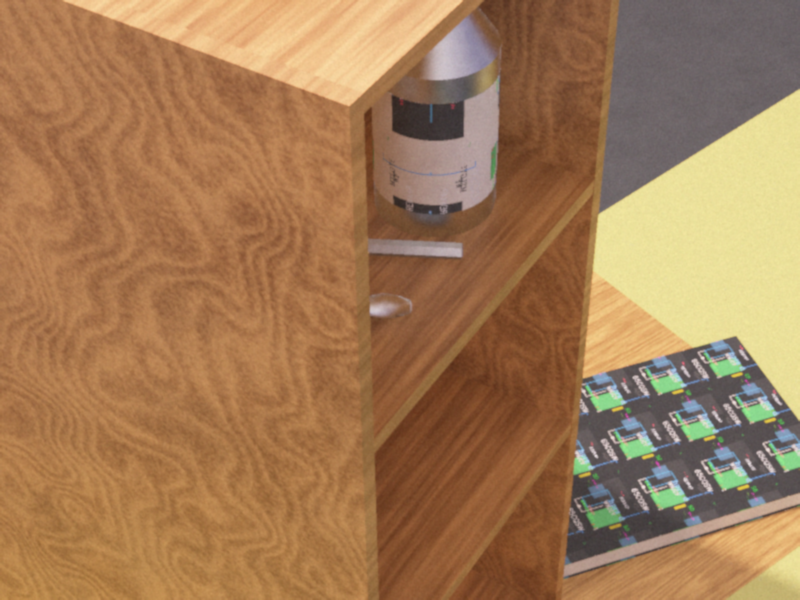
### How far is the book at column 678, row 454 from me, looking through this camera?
1195 mm

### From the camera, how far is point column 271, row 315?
684 mm

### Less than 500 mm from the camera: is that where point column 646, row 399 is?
no

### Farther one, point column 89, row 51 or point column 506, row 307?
point column 506, row 307

